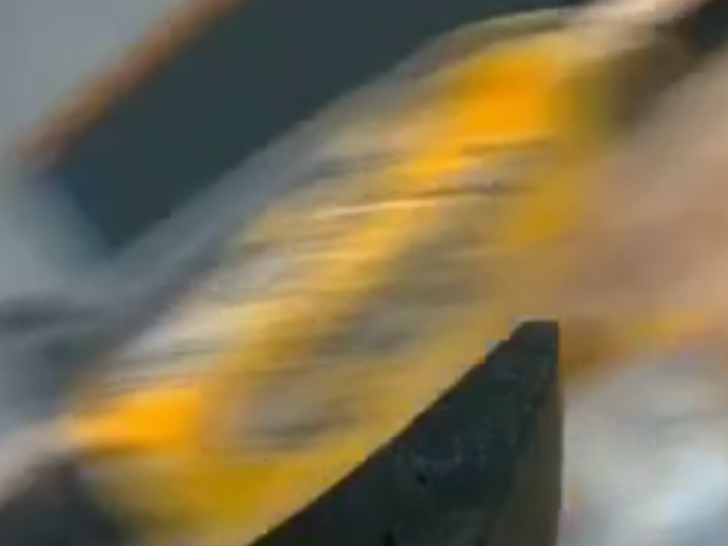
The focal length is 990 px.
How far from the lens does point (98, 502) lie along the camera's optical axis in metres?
0.32

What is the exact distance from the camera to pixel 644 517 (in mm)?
287

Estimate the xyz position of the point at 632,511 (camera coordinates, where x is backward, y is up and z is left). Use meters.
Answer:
(-0.288, -0.071, -0.080)

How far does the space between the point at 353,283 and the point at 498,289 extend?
46 mm

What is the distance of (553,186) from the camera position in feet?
1.03

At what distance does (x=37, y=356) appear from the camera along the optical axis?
327mm

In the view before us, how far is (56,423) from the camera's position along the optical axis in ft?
1.05

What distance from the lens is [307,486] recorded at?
0.32 metres

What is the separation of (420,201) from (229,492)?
10.6cm

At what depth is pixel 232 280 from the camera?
12.85 inches

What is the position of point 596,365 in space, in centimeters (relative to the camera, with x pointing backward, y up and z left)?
(-30.2, -2.9, -7.2)

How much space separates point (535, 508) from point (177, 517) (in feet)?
0.83

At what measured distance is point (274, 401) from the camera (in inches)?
12.59

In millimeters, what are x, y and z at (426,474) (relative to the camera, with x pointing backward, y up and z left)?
(-72, -14, -5)

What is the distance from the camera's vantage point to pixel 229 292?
12.77 inches
